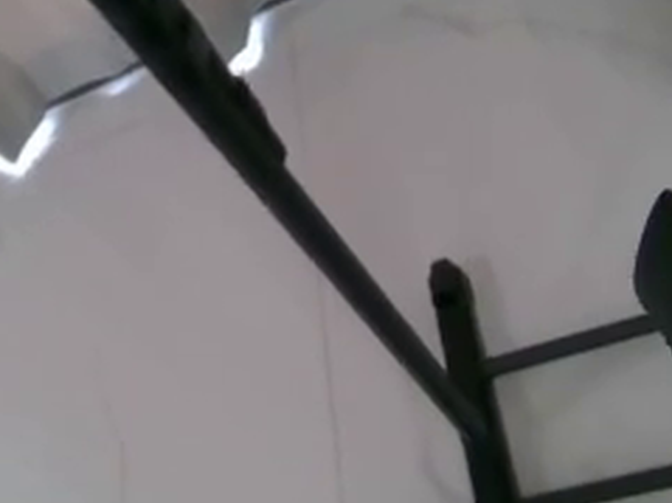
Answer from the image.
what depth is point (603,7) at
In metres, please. Around 1.13 metres.
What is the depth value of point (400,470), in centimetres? Somewhere near 91 centimetres.
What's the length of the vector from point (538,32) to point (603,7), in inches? Close to 3 inches.
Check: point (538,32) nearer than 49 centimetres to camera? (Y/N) N
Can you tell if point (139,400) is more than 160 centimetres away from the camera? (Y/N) N
